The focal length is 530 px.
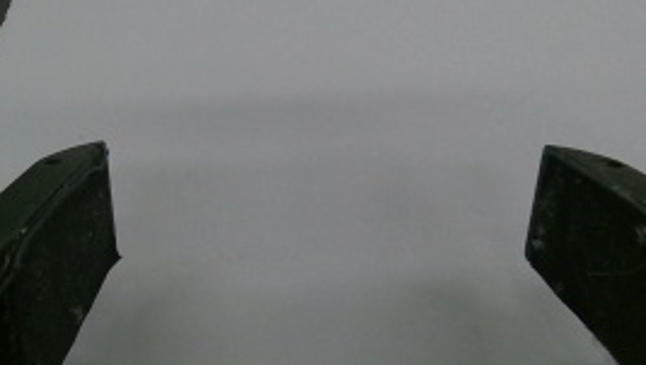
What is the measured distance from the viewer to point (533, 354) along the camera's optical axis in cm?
12.9

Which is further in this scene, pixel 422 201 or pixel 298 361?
pixel 422 201

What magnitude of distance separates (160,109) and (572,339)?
0.430ft

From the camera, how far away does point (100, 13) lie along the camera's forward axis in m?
0.190

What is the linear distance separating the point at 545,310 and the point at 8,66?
185mm

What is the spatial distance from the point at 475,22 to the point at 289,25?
0.065 meters

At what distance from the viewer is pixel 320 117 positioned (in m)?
0.165

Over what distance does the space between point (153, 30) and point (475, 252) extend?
0.133 meters

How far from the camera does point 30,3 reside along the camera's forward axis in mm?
193

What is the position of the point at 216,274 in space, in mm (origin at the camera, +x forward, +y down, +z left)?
(137, 24, 28)

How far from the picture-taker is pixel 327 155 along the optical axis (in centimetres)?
15.8

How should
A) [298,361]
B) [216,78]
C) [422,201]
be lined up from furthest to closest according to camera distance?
[216,78] → [422,201] → [298,361]

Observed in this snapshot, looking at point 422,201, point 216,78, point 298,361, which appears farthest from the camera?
point 216,78

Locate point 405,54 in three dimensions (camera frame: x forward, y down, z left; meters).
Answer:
(0.180, -0.043, -0.027)

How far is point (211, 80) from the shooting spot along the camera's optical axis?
0.566ft

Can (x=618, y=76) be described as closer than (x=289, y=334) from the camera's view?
No

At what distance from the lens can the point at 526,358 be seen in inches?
5.04

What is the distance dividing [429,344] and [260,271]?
1.78 inches

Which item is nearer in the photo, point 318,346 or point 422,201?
point 318,346

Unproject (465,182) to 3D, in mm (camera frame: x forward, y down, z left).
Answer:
(153, 0, -40)

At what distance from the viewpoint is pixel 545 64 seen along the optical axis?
178 millimetres

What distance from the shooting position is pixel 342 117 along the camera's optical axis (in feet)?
0.542

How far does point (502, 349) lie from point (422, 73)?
88 mm
